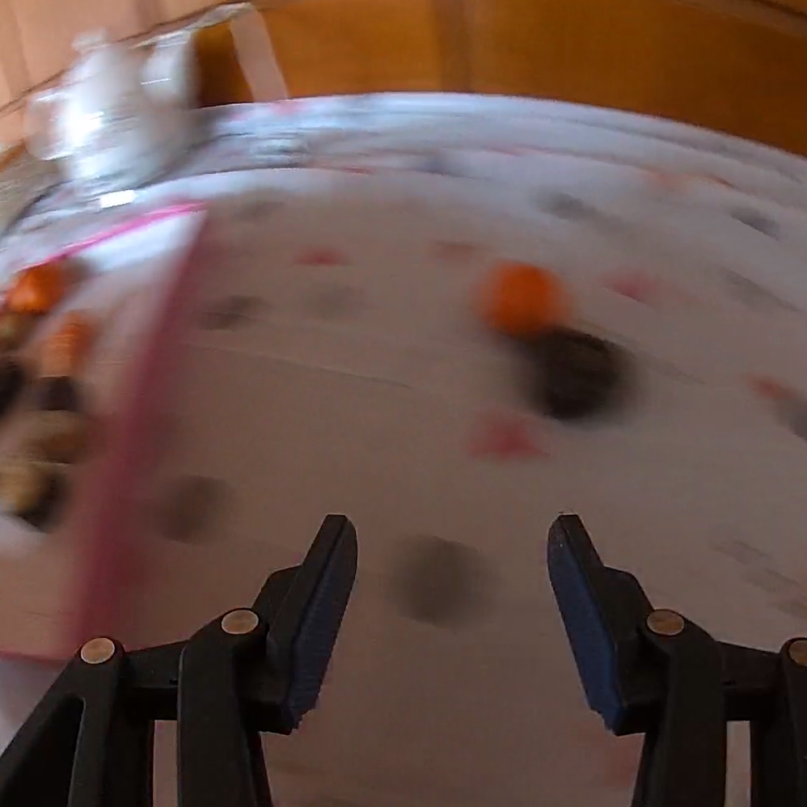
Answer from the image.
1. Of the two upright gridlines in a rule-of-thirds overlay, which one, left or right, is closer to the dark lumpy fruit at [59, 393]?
left
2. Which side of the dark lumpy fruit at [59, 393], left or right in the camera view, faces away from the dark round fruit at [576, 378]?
left
